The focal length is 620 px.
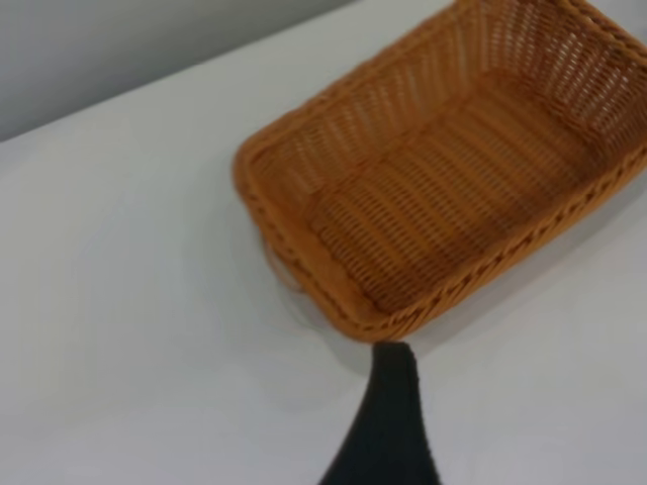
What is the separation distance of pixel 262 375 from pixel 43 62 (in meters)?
0.378

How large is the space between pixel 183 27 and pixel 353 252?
1.011 feet

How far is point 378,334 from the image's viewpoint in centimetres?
41.4

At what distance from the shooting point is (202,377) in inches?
19.33

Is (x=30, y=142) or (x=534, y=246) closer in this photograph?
(x=534, y=246)

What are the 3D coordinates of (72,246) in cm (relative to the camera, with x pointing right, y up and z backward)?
(-22.7, 0.4, -54.9)

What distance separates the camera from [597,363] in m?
0.445

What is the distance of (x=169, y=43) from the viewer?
636mm

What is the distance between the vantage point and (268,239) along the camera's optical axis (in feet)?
1.479

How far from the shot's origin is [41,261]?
0.548 meters

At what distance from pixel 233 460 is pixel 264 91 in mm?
323

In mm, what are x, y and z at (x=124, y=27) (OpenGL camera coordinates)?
(-199, 216, -605)

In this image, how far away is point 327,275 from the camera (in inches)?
18.02

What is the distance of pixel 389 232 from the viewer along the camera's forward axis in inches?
19.69

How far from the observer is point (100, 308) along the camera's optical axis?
52.5 cm

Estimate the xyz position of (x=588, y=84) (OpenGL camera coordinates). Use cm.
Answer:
(20.5, 13.2, -49.5)

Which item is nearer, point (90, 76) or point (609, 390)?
point (609, 390)

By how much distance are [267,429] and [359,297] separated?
0.122 metres

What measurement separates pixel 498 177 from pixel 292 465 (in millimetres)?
453

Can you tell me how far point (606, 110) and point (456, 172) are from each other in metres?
0.124
